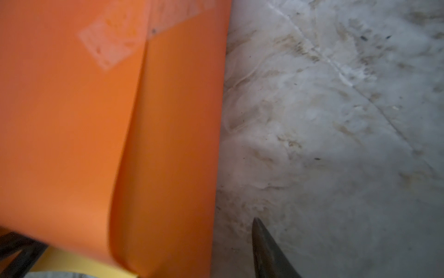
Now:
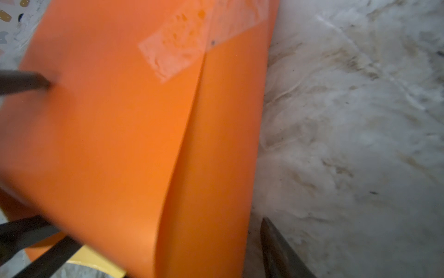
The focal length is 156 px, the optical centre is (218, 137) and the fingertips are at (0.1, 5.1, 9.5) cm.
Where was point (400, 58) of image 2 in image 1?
[334, 43]
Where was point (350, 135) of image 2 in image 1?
[298, 112]
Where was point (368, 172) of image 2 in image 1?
[313, 142]
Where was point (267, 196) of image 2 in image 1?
[233, 174]
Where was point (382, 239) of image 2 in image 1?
[323, 195]
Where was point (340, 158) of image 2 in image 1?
[291, 133]
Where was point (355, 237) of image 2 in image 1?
[304, 197]
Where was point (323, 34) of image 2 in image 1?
[274, 22]
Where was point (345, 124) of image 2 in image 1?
[294, 103]
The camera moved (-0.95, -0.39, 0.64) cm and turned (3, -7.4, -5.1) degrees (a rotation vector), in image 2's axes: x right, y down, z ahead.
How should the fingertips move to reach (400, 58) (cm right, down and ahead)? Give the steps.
In image 1: (334, 43)
Lens distortion: small
Without the rotation = (334, 43) rotated by (-3, 7.4, 5.1) degrees = (373, 56)
Shift in x = 373 - 400 = -27 px
Pixels from centre = 373 - 218 = 155 px
Depth = (focal length * move right - pixels from centre * move ahead) / shift = (156 * (-0.95) - 155 * 0.64) / (-27) = (-148.2 - 99.2) / (-27) = -247.4 / (-27) = 9.2 cm
Right of the camera ~ 10.8 cm
Down from the camera ~ -4.3 cm
From the fingertips = (right, down, depth) - fingertips = (10.8, -4.3, 9.2) - (0.1, 5.1, 9.5) = (10.7, -9.4, -0.3) cm
Between the fingers? no
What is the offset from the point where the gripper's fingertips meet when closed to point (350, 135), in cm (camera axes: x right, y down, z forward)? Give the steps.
In image 1: (298, 112)
Lens distortion: small
Without the rotation = (298, 112) rotated by (-3, 7.4, 5.1) degrees = (327, 127)
Shift in x = 327 - 350 = -23 px
Pixels from centre = 327 - 218 = 109 px
Depth = (focal length * move right - pixels from centre * move ahead) / shift = (156 * (-0.95) - 109 * 0.64) / (-23) = (-148.2 - 69.76) / (-23) = -217.96 / (-23) = 9.5 cm
Right of the camera = (x - centre x) * depth / focal length = (350 - 218) * 9.5 / 156 = 8.0 cm
Down from the camera = (y - centre y) * depth / focal length = (135 - 137) * 9.5 / 156 = -0.1 cm
From the fingertips = (right, down, depth) - fingertips = (8.0, -0.1, 9.5) - (0.1, 5.1, 9.5) = (7.9, -5.2, 0.0) cm
Between the fingers? no
